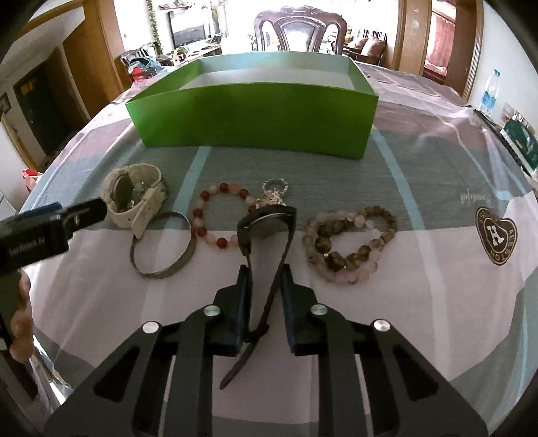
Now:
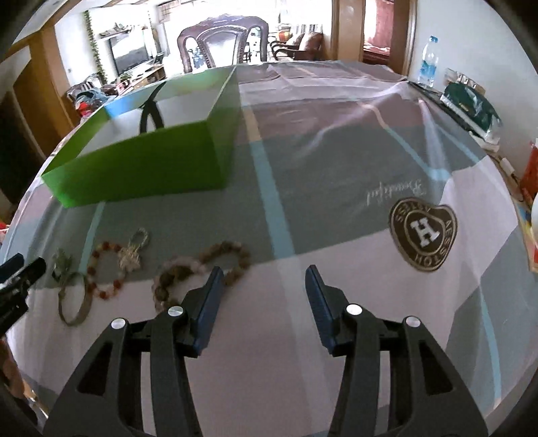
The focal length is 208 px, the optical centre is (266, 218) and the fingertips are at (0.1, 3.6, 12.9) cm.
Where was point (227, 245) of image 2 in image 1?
[380, 209]
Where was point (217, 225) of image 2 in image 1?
[360, 190]
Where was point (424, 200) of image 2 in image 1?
[493, 212]
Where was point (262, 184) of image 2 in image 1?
[390, 166]
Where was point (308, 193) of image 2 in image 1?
[424, 183]
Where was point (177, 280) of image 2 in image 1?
[334, 233]
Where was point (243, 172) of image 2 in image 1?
[371, 151]
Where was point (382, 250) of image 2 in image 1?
[473, 240]
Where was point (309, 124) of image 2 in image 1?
[411, 127]
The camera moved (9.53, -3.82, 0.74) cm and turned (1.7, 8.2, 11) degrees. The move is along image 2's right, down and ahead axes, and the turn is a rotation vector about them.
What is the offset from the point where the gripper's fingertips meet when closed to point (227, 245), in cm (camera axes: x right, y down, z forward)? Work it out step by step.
Match in image 1: (380, 209)
Lens distortion: too large to triangulate
Estimated depth ≈ 15.9 cm
Right of the camera = (x − centre x) × depth / focal length = (227 − 266) × 15.9 / 208 = -3.0 cm
Down from the camera = (y − centre y) × depth / focal length = (245 − 218) × 15.9 / 208 = 2.1 cm
From the fingertips = (right, down, depth) − fingertips = (-3.0, 2.1, 15.9) − (0.1, 3.6, 12.9) = (-3.1, -1.5, 3.0) cm
Is that point where the fingertips would close? no
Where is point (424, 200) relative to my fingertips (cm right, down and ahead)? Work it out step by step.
Match in image 1: (493, 212)
Lens distortion: too large to triangulate
Estimated depth ≈ 17.4 cm
Right of the camera ≈ 16.9 cm
Down from the camera ≈ -2.0 cm
From the fingertips = (right, down, depth) − fingertips = (16.9, -2.0, 17.4) − (0.1, 3.6, 12.9) = (16.8, -5.6, 4.5) cm
Is that point where the fingertips would close? no
